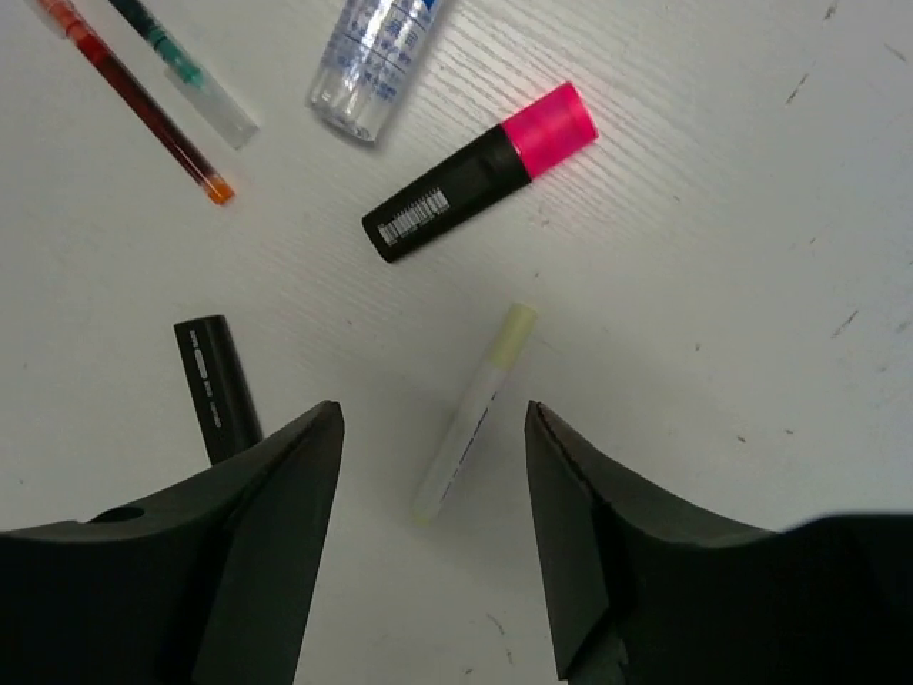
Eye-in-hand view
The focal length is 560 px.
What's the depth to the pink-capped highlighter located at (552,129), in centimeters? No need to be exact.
23 centimeters
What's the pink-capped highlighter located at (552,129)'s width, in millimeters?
25 millimeters
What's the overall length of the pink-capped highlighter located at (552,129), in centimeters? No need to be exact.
10 centimeters
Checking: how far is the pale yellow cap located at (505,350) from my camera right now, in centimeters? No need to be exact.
27 centimeters
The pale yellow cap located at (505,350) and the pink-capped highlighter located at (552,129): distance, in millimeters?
99 millimeters
